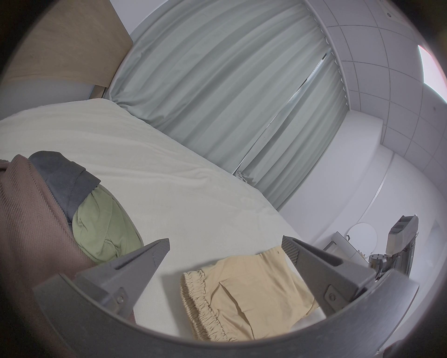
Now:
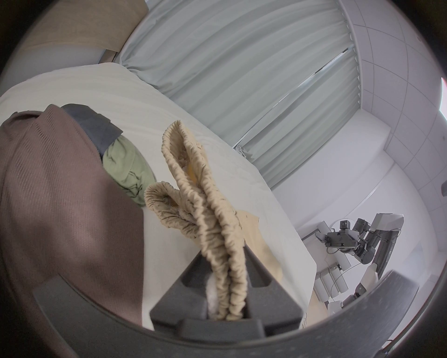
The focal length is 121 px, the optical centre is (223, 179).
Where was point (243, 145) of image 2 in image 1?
[243, 170]
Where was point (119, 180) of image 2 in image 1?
[93, 253]
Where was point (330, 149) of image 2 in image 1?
[330, 156]
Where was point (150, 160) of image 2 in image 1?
[135, 212]
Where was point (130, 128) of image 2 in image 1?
[113, 173]
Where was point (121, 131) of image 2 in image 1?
[98, 181]
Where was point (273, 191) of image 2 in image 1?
[280, 212]
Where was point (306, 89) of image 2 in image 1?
[296, 103]
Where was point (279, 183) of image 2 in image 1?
[285, 201]
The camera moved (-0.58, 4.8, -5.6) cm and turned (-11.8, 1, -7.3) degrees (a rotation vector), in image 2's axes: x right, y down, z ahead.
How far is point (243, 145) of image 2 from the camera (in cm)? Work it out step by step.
In image 1: (243, 170)
Lens distortion: small
Without the rotation = (243, 170) rotated by (11.8, -1, 7.3) degrees = (244, 147)
Parallax in y = 147 - 145 = 2 px, too small to triangulate
Depth ~ 145.8 cm
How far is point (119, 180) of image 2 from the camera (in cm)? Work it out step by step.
In image 1: (93, 253)
Lens distortion: too large to triangulate
Depth ~ 15.2 cm
